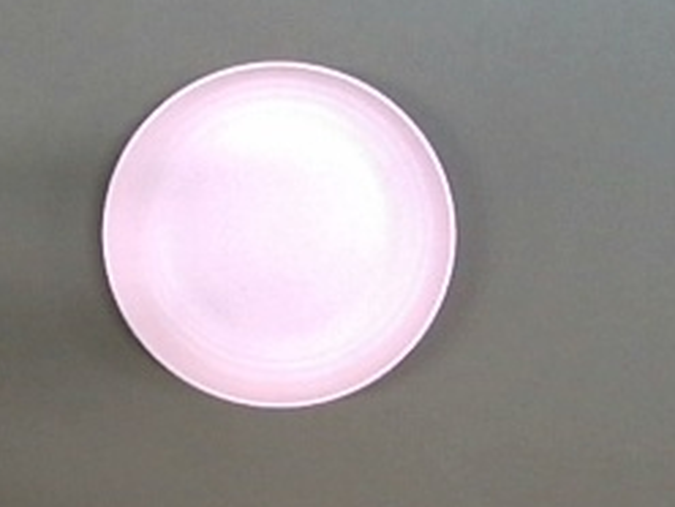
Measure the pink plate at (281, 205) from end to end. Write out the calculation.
True span ≈ 19.4 cm
Edges: (104, 235), (453, 235)
Span in the image = 453 − 104 = 349 px
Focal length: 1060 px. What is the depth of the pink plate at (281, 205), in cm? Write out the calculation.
Depth = focal length × true span ÷ span in the image = 1060 × 19.4 ÷ 349 = 58.9 cm
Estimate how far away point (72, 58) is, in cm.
59.4
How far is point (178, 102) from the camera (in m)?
0.578
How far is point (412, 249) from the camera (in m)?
0.594
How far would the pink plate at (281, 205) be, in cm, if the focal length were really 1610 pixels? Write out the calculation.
Depth = focal length × true span ÷ span in the image = 1610 × 19.4 ÷ 349 = 89.5 cm
